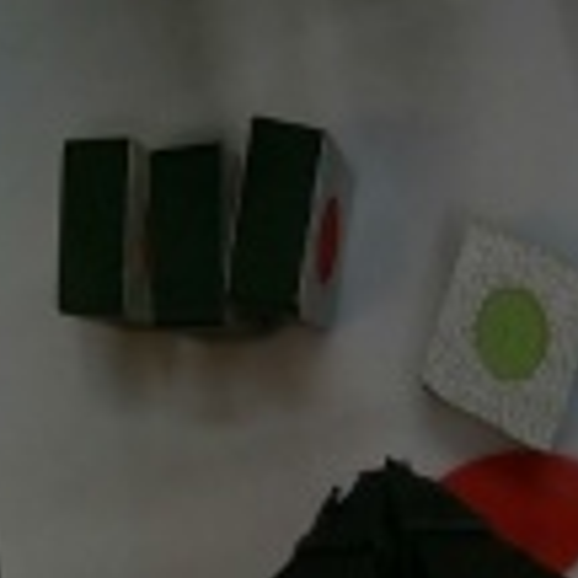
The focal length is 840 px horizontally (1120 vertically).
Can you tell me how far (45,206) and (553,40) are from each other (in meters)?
0.167

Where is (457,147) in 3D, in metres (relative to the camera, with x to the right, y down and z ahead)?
(0.050, -0.031, 0.250)

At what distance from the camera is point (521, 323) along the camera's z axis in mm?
220

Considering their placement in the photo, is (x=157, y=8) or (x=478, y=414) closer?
(x=478, y=414)

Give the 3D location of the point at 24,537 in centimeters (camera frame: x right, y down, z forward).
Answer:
(-8.8, 6.2, 27.8)

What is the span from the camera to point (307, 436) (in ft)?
0.832

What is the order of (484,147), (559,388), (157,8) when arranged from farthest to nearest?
1. (157,8)
2. (484,147)
3. (559,388)

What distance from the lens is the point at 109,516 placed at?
270 millimetres

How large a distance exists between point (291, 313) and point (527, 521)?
0.080 m

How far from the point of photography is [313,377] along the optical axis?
0.837 ft

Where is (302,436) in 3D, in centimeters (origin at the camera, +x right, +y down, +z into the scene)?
(0.4, 3.4, 25.4)

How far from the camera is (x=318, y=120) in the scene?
0.264 m

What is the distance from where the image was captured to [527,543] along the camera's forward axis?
0.230 meters

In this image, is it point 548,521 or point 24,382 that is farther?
point 24,382

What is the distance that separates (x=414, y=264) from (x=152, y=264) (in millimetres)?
76

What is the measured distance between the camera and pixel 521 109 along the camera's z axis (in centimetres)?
24.5

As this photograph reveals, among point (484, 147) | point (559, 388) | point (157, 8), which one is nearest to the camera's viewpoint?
point (559, 388)

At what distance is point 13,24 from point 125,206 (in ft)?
0.297

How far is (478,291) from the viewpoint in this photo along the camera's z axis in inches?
8.84

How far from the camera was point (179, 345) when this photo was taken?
0.269 meters

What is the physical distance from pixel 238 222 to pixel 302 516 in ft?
0.230

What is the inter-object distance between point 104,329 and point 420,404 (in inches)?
4.14

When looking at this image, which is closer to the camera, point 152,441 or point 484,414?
point 484,414
